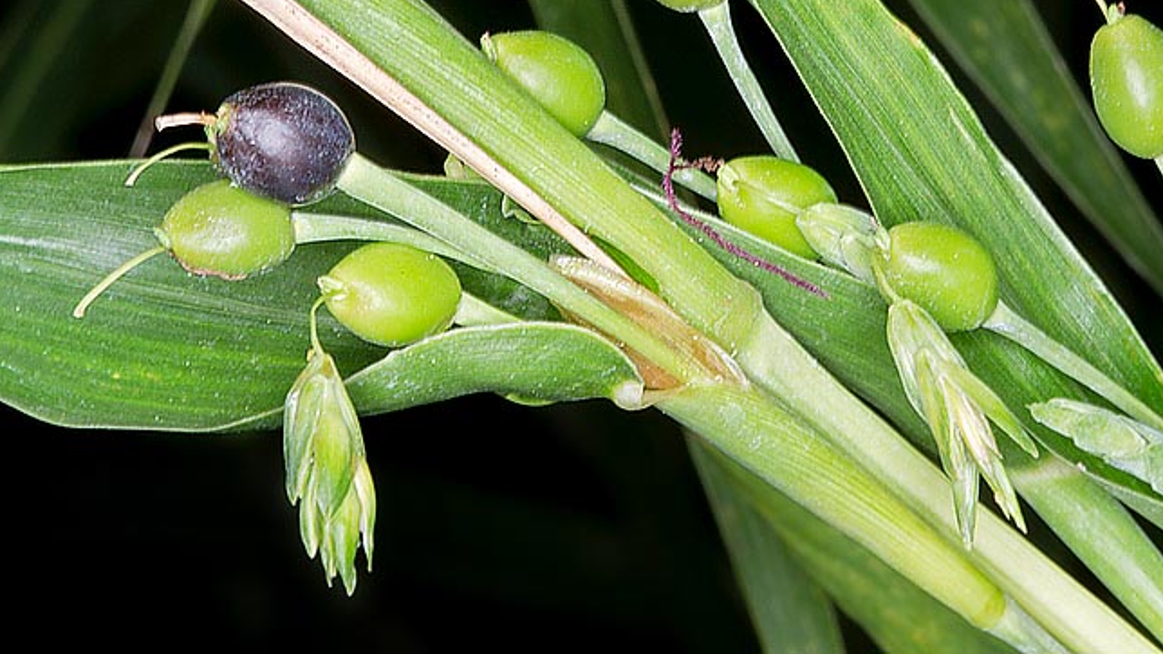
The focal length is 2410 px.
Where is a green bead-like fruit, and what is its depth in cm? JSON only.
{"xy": [1142, 87], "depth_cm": 16.1}
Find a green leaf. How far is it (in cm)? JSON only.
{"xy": [912, 121], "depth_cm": 16.6}
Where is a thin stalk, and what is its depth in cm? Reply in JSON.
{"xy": [513, 266], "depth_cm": 15.1}
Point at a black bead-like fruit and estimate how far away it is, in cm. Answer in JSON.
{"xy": [282, 141], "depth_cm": 14.5}
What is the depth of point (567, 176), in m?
0.153
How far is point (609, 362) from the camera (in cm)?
15.4
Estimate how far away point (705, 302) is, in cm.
15.6
